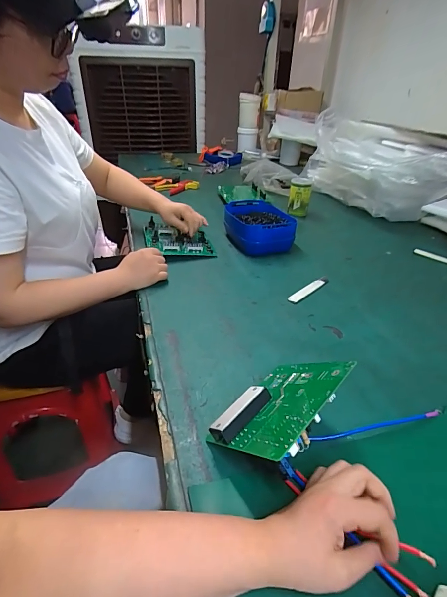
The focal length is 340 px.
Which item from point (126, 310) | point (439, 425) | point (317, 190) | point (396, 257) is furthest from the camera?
point (317, 190)

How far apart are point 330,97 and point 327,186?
1398 mm

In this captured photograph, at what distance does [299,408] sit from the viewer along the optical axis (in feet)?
1.212

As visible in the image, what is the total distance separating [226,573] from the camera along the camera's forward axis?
27.6 cm

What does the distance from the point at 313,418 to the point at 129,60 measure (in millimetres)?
2069

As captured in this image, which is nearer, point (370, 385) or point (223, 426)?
point (223, 426)

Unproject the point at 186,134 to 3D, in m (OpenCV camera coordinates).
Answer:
(-0.220, -0.989, 2.053)

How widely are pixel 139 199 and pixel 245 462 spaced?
0.713m

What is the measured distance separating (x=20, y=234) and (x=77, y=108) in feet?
5.859

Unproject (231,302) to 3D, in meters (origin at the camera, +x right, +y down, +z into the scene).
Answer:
(0.017, 0.008, 0.690)

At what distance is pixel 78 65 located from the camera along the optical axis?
177.1cm

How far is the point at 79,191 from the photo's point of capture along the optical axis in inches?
27.86

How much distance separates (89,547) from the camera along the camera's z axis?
26.4 cm

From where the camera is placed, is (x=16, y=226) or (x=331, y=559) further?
(x=16, y=226)

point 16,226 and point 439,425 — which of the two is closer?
point 439,425

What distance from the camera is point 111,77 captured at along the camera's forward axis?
1.862 m

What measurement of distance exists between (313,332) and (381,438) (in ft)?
0.731

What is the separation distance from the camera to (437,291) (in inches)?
28.77

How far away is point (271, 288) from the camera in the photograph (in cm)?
72.9

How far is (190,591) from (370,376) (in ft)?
1.182

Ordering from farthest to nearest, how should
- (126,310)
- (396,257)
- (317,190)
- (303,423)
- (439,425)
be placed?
(317,190) > (396,257) > (126,310) > (439,425) > (303,423)

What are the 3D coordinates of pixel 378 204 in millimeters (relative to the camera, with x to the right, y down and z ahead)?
(497, -301, 1091)

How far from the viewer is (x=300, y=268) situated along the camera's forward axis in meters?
0.806
